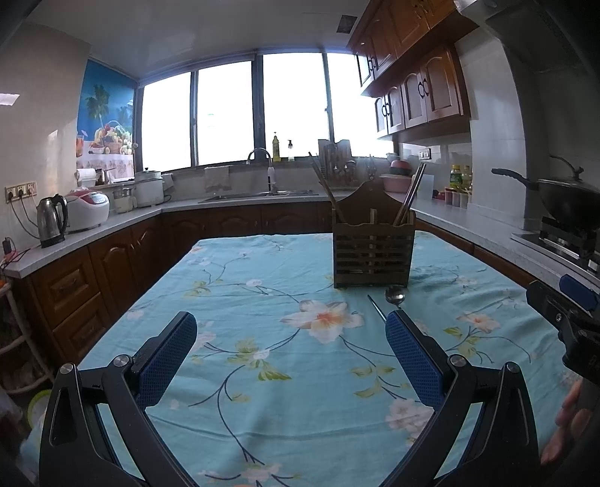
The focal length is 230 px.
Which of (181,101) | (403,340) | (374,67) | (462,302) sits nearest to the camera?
(403,340)

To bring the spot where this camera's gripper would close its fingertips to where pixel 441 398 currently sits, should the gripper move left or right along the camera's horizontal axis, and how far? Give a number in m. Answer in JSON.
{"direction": "right", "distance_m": 0.052}

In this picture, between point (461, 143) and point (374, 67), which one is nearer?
point (461, 143)

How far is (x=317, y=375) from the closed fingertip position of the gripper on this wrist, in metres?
0.13

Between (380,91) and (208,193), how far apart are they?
5.595ft

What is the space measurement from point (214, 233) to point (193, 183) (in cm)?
74.0

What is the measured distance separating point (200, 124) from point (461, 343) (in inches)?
92.99

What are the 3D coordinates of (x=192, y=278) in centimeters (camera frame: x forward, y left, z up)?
(44.7, 19.9, -6.8)

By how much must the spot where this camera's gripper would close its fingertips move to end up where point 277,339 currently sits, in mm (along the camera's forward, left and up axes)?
(143, 14, -82)

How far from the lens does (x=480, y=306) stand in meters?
0.27

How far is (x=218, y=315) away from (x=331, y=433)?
0.24 m

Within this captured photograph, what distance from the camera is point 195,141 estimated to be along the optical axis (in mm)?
1918

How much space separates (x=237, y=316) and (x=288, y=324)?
3.09 inches

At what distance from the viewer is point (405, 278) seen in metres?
0.37

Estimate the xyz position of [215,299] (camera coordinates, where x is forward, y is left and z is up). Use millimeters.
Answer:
(371, 125, -89)

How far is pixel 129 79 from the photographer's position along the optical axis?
1461 mm

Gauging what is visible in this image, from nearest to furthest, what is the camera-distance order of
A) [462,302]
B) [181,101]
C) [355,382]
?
1. [355,382]
2. [462,302]
3. [181,101]

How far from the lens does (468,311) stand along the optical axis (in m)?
0.27

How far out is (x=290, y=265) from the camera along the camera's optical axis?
502mm

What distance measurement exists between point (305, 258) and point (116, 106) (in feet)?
7.52

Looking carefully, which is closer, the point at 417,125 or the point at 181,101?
the point at 417,125

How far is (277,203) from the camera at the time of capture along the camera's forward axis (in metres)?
1.39

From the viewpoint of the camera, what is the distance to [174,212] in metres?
1.39

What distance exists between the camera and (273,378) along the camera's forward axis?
0.21 meters

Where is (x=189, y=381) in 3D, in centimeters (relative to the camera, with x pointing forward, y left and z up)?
(19.8, 10.6, -14.4)

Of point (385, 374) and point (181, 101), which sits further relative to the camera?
point (181, 101)

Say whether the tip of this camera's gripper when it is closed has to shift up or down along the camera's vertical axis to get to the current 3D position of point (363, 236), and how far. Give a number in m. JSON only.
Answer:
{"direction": "up", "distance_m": 0.050}
